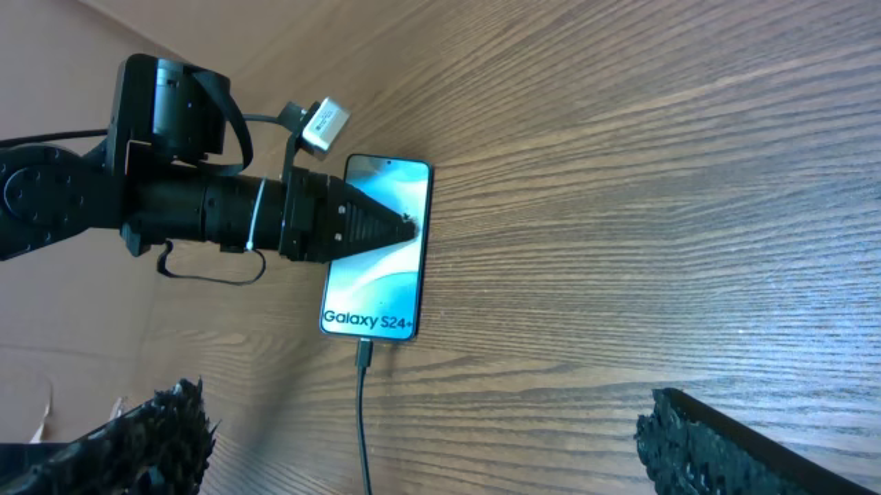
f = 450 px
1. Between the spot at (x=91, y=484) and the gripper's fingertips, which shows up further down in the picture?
the spot at (x=91, y=484)
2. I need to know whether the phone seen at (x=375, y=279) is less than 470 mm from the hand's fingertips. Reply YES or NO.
YES
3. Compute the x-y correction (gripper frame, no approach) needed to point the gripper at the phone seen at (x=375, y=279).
52 mm left, then 108 mm down
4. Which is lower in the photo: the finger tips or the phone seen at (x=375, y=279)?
the finger tips
